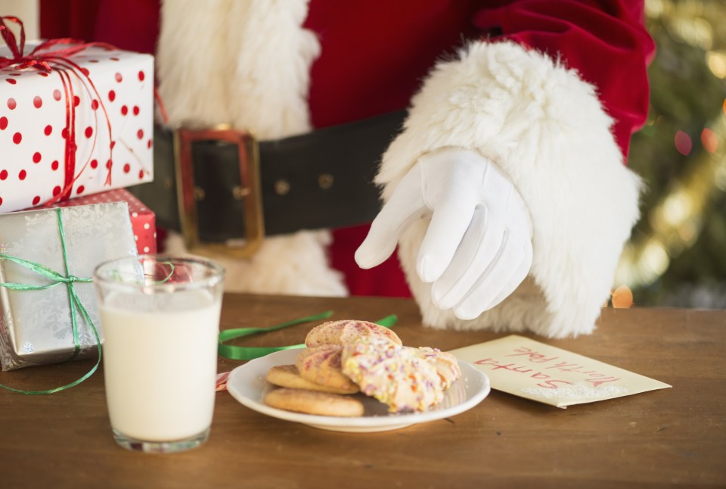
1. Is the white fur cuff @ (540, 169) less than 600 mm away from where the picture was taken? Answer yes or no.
no
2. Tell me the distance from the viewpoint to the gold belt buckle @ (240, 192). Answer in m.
1.049 m
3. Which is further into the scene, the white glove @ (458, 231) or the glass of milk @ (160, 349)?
the white glove
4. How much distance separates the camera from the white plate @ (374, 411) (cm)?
69.3 cm
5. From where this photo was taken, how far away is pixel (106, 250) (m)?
0.812 m
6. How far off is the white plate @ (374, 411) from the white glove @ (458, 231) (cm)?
16.4 cm
